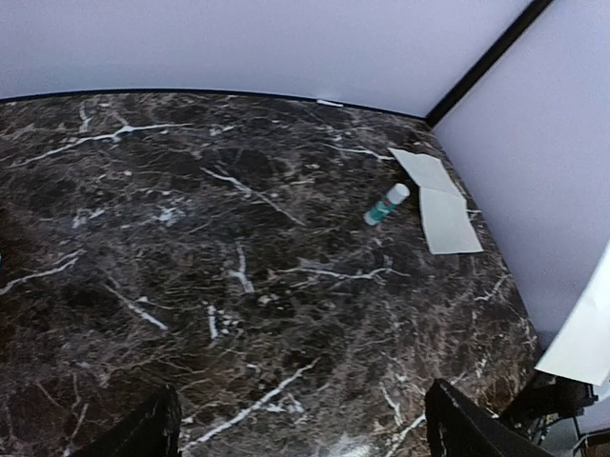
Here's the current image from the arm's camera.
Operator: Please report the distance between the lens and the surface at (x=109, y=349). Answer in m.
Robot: 0.285
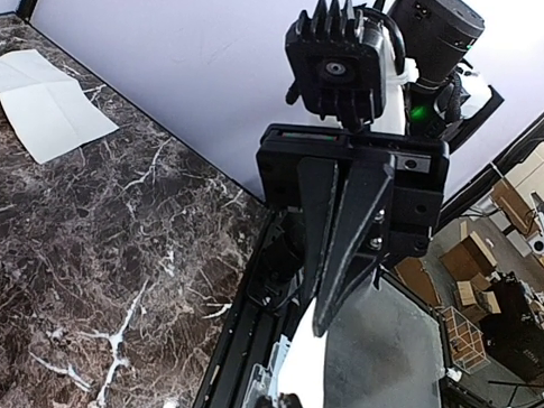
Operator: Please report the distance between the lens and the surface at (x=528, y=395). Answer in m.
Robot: 2.784
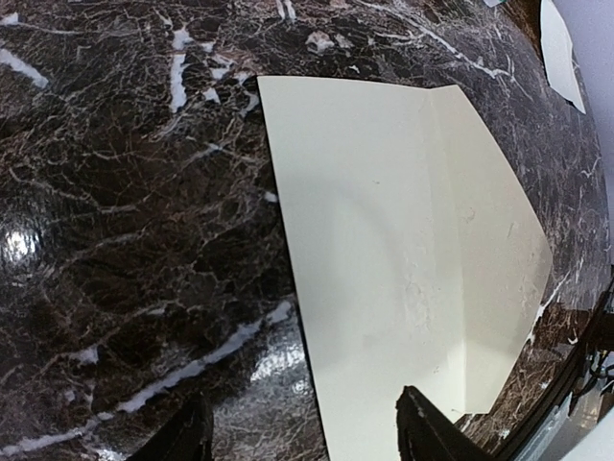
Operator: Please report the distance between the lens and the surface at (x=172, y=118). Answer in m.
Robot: 0.112
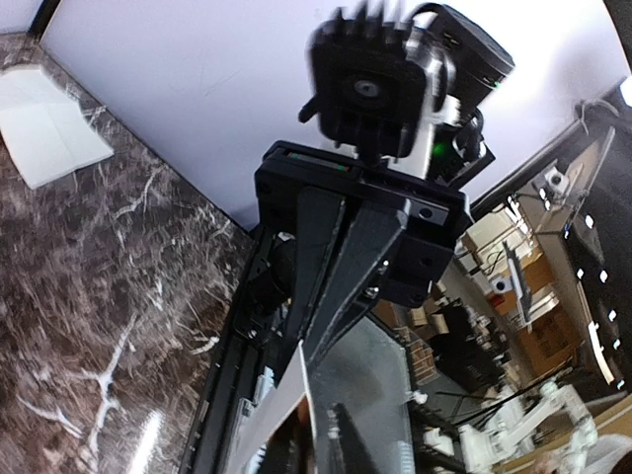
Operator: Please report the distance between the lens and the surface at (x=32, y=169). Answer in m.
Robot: 0.348
